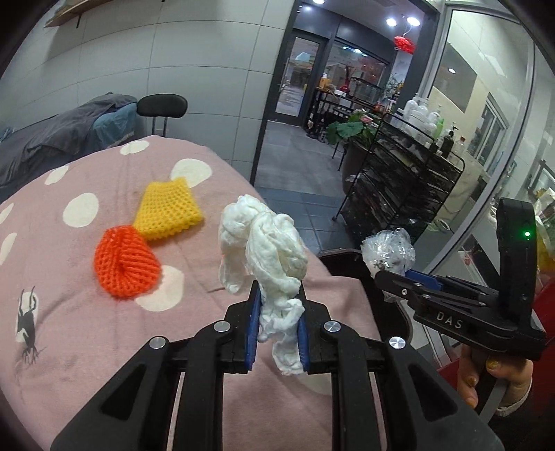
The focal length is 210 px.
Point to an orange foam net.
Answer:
[125, 264]

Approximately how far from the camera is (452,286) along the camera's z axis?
15.5 centimetres

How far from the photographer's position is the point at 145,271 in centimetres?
19.6

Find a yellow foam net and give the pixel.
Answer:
(168, 208)

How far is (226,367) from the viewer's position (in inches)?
2.46

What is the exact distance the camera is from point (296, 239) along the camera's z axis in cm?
11.7

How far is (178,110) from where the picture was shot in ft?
2.84

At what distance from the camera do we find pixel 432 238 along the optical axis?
1.74m

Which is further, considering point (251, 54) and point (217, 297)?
point (251, 54)

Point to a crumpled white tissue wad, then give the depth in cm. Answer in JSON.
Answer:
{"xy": [264, 243], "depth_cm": 10.8}

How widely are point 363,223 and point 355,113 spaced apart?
60.95 inches

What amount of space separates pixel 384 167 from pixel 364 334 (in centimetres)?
115.4

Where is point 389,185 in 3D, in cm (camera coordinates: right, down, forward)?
(61.2, -26.7, 104.6)

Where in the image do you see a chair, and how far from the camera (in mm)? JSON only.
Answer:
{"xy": [163, 108], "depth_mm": 850}

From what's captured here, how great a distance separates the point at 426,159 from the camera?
768 mm

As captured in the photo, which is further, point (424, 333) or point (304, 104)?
point (304, 104)

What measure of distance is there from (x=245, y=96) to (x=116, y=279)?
3.900 ft

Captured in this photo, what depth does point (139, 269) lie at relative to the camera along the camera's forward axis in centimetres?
19.2

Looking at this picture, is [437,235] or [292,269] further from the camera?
[437,235]

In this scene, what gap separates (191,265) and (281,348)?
16.3 centimetres

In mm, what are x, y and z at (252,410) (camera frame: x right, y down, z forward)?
(-18, 124, 109)
